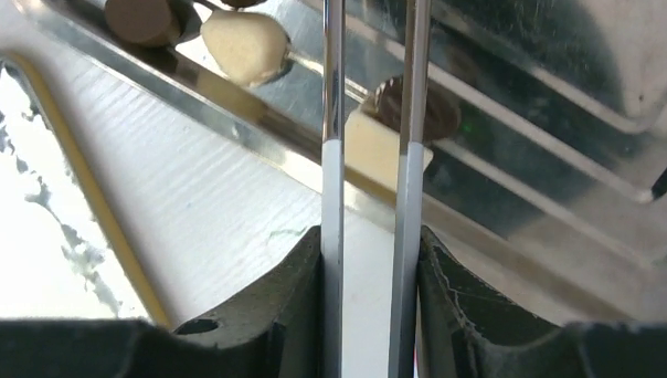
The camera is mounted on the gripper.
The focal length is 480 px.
**What's the camera's distance to the spot at pixel <183, 14>? I need it in meters. Answer in a sentence.**
The spot at pixel <183, 14> sits about 0.199m away.

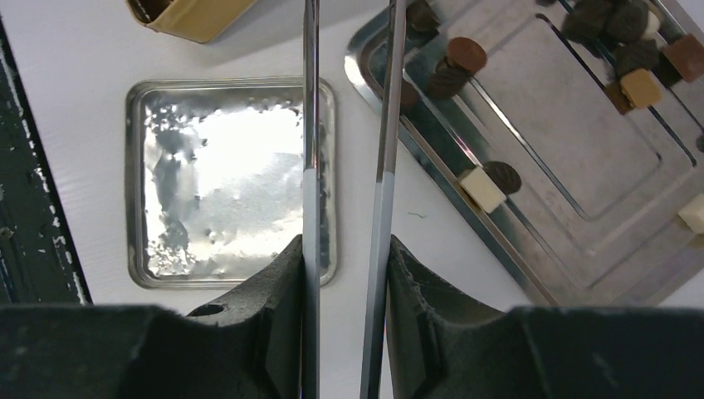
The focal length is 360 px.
**What's the camera's distance to the spot at pixel <22, 225>? I need it in meters. Answer in a sentence.**
The spot at pixel <22, 225> sits about 0.324m away.

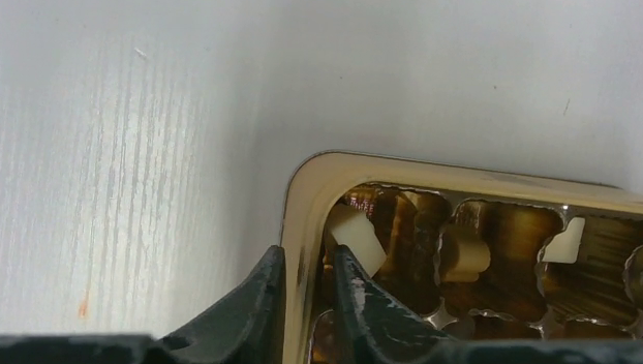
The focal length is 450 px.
**What's the camera's distance to the spot at pixel <156, 266>? I need it in meters. Answer in a sentence.**
The spot at pixel <156, 266> sits about 0.180m away.

